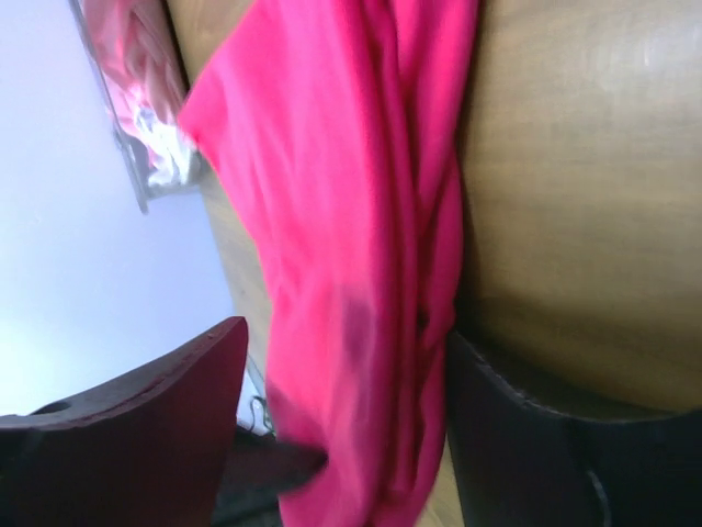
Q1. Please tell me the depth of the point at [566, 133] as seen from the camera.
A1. Approximately 0.081 m

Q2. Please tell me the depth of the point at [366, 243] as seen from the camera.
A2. Approximately 0.117 m

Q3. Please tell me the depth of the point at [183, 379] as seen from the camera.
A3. Approximately 0.094 m

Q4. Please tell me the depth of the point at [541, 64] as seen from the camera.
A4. Approximately 0.081 m

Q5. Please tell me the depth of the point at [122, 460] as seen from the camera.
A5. Approximately 0.070 m

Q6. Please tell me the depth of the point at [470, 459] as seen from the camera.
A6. Approximately 0.103 m

